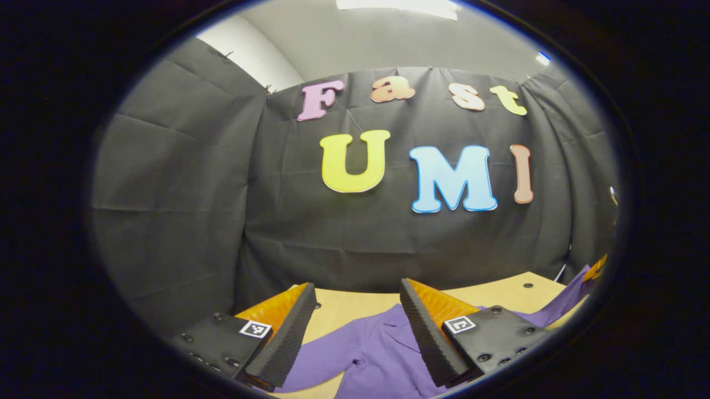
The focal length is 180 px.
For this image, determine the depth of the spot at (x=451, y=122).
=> That's 757 mm.
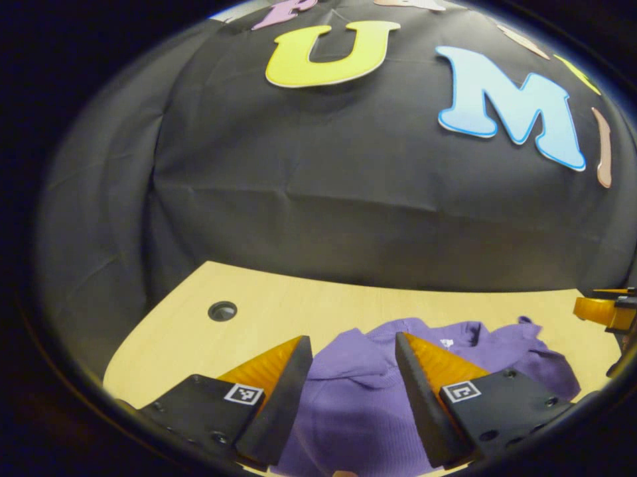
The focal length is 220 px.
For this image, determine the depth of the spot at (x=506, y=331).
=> That's 248 mm.
